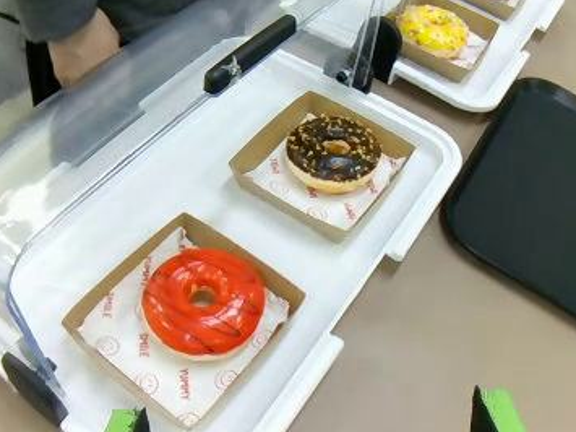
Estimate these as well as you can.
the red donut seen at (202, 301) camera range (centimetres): 45
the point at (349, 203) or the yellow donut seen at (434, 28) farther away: yellow donut seen at (434, 28)
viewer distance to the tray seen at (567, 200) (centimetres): 61
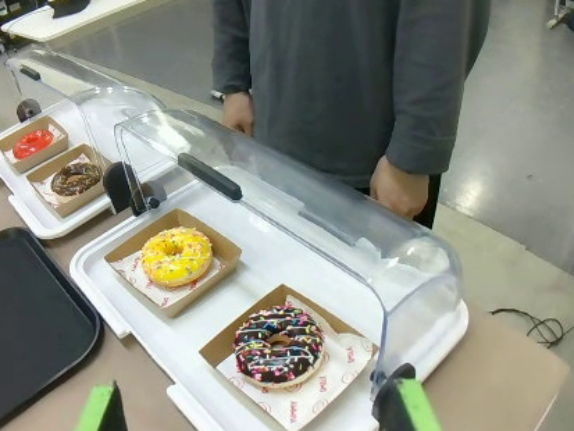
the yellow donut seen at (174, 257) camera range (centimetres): 61
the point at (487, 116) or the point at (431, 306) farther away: point at (487, 116)
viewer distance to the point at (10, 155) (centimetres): 93
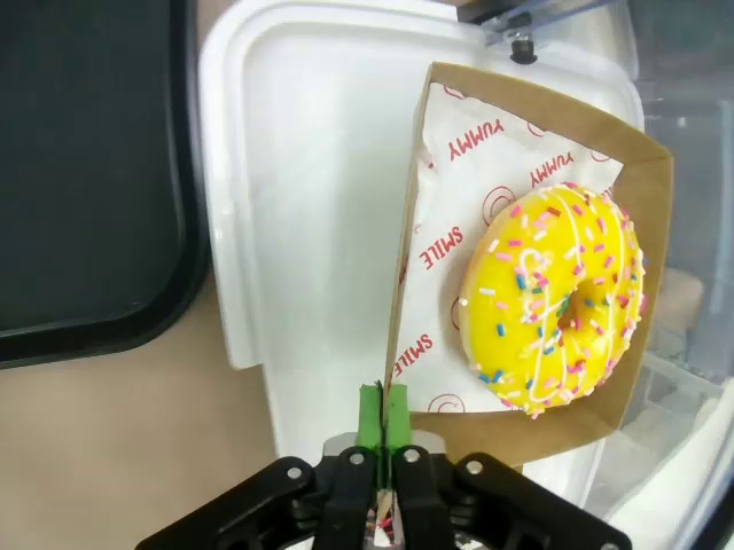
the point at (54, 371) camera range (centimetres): 18
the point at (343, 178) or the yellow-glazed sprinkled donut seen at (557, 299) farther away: point at (343, 178)
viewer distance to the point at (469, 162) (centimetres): 14
